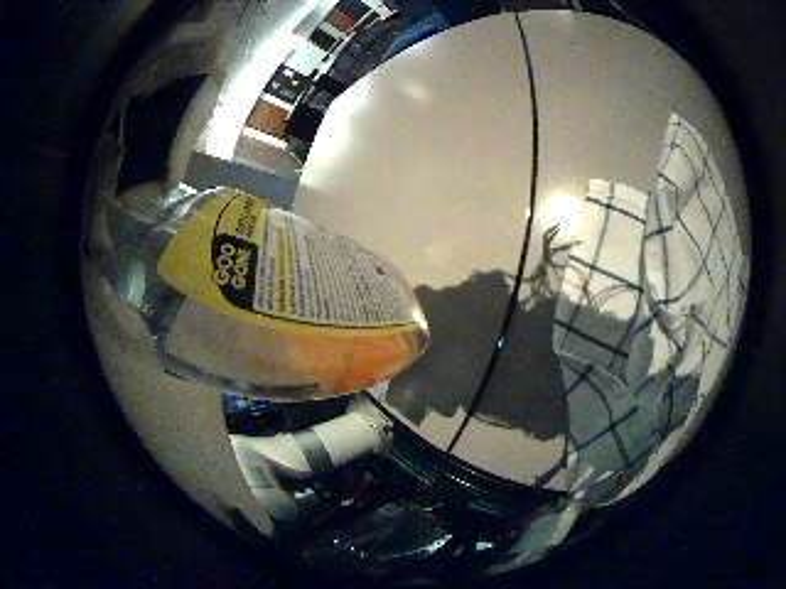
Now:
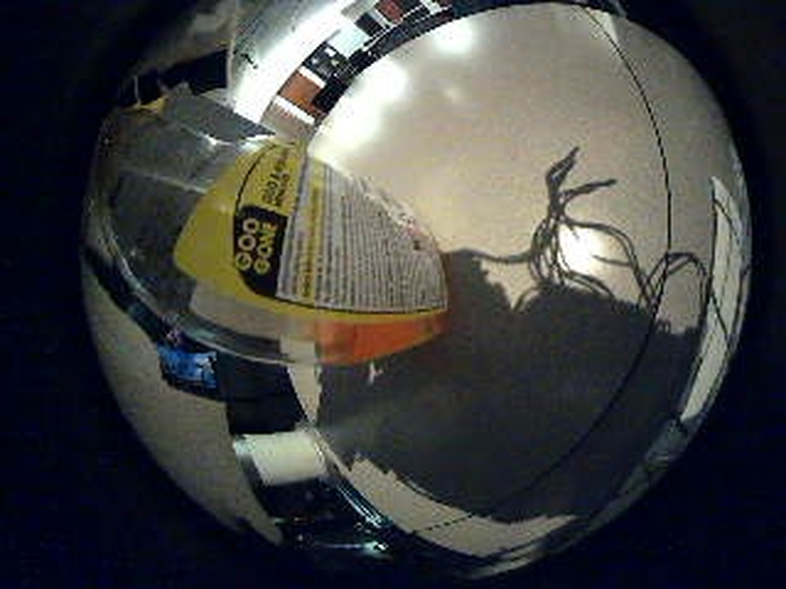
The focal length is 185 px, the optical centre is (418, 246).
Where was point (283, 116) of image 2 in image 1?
[256, 145]
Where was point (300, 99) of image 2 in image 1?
[269, 126]
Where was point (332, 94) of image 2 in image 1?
[301, 117]
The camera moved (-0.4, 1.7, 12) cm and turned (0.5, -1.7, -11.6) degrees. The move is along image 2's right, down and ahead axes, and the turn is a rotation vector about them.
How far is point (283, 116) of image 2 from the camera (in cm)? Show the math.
Match in image 1: (256, 145)
Lens distortion: too large to triangulate
Depth ≈ 267.1 cm
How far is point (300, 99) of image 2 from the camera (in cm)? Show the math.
Match in image 1: (269, 126)
Lens distortion: too large to triangulate
Depth ≈ 310.9 cm
